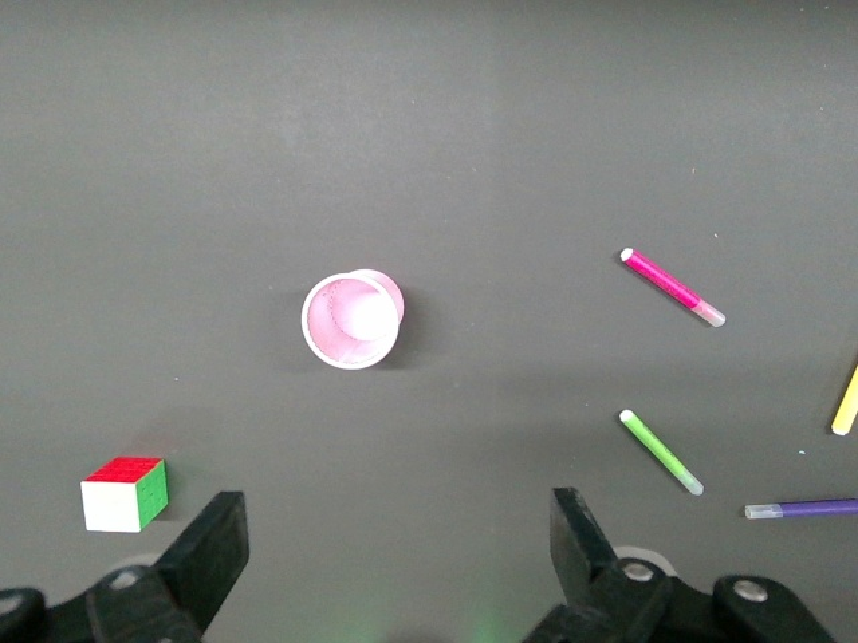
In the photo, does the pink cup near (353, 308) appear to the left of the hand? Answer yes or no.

yes

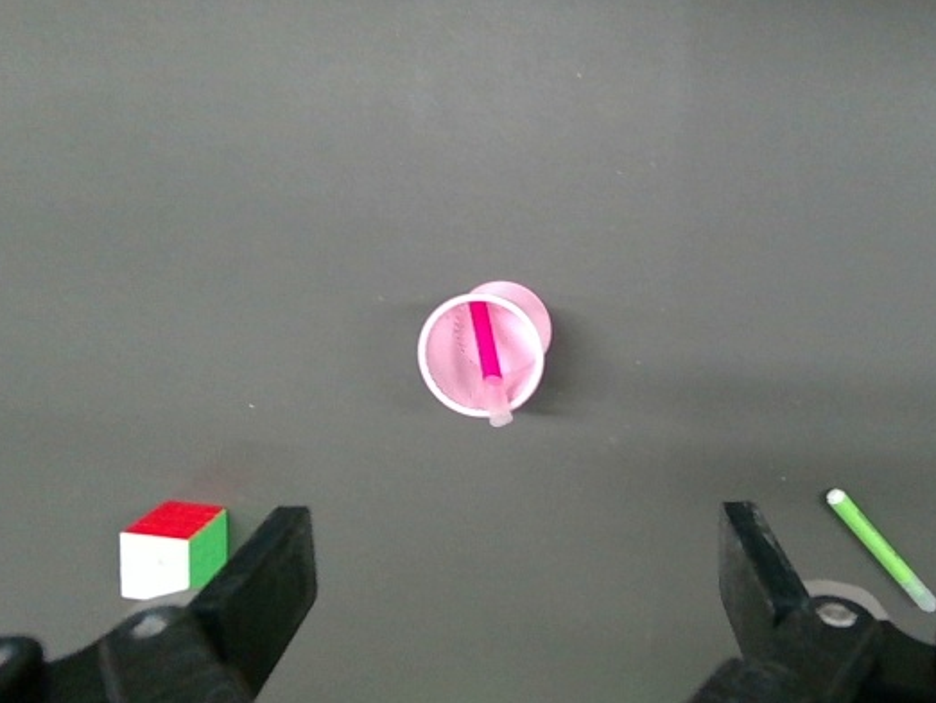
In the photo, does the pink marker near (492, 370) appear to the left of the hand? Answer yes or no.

yes

